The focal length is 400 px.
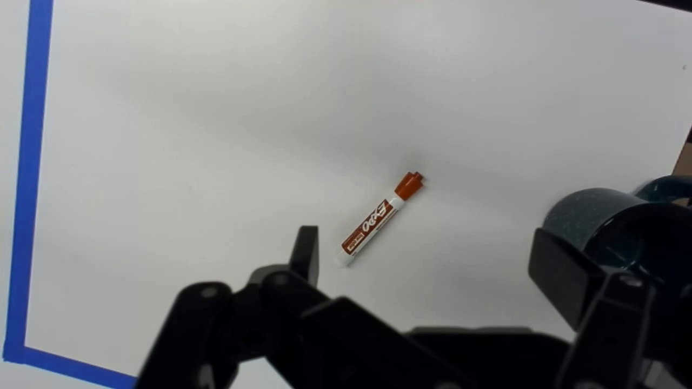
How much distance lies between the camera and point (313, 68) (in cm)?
37.6

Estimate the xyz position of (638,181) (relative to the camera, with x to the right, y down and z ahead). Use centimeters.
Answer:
(27.0, -1.4, 37.0)

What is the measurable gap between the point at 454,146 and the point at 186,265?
30.6 centimetres

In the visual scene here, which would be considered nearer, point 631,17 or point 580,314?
point 580,314

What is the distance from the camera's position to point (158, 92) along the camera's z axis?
394 mm

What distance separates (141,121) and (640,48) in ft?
1.55

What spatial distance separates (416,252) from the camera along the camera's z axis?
401 mm

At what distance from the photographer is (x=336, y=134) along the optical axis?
0.39 meters

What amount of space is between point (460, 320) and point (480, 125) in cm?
19.9

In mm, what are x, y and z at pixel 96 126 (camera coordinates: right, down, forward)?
(-258, -72, 406)

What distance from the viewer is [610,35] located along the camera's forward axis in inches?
13.75

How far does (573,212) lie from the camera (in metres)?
0.34

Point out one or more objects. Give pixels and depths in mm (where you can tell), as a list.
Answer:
- speckled dark-green enamel-look mug [622,235]
- flat white tabletop [162,189]: 414 mm
- slim red-capped white marker [378,218]: 383 mm

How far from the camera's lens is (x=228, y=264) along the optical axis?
1.388 ft

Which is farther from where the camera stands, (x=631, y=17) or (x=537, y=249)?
(x=631, y=17)

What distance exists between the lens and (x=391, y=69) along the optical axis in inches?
14.56

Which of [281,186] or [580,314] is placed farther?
[281,186]

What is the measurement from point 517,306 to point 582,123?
188 mm
